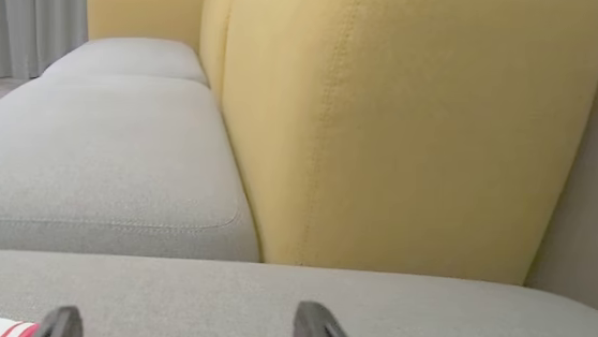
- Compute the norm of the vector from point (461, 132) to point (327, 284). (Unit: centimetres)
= 23.7
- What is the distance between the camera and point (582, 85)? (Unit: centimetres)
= 62.3
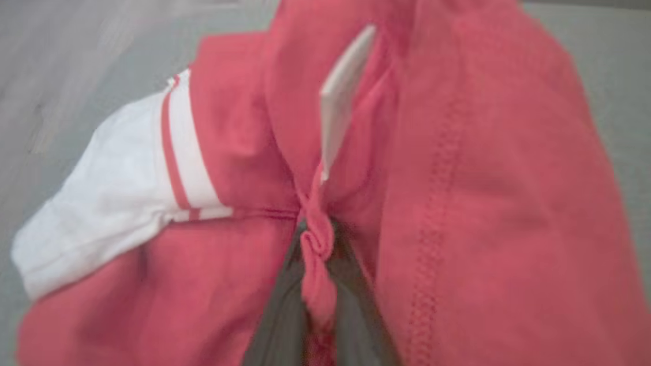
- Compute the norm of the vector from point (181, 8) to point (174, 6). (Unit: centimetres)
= 3.8
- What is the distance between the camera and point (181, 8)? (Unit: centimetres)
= 94.7
